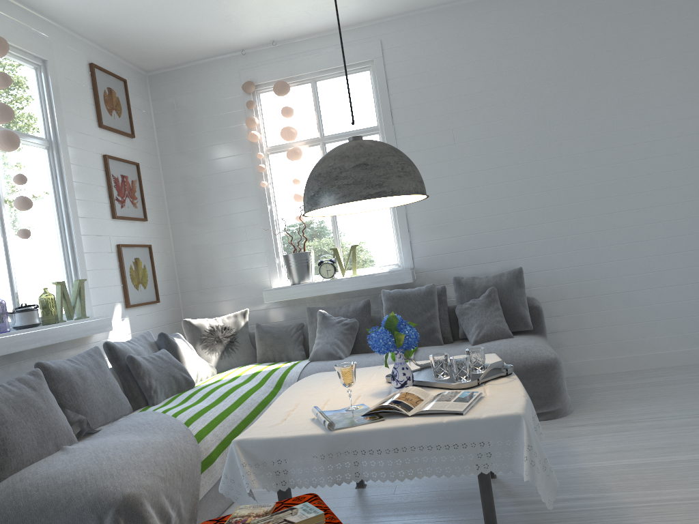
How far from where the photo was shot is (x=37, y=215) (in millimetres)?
4593

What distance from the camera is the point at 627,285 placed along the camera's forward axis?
5.59 m

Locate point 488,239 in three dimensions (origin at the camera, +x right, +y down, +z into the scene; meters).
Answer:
(1.34, -0.32, 5.82)

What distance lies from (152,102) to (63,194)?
2004 millimetres

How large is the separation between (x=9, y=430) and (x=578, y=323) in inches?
185

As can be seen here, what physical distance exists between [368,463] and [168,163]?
5.02m

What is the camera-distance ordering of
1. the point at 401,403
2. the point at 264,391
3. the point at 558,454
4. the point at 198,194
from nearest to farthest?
the point at 401,403 < the point at 558,454 < the point at 264,391 < the point at 198,194

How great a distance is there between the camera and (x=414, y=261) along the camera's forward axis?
5.97 m

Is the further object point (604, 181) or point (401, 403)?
point (604, 181)

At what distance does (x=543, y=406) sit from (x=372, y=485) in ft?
5.00

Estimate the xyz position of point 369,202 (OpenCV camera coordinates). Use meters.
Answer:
(0.10, -0.36, 3.13)

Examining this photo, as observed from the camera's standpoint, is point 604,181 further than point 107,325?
Yes

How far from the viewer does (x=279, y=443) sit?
2.29 m

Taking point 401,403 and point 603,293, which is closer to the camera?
point 401,403

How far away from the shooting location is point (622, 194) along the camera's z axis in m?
5.57

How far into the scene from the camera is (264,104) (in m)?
6.28

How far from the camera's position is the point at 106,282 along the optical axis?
5.21 m

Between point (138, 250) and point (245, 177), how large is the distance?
4.31 feet

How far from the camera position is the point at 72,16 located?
495 centimetres

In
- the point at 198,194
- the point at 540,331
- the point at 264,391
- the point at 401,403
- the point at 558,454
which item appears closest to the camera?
the point at 401,403

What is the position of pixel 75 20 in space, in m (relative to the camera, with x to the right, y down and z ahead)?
(-2.27, -2.10, 5.02)

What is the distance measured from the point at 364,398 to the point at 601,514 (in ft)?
4.06

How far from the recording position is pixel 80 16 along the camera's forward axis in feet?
16.3
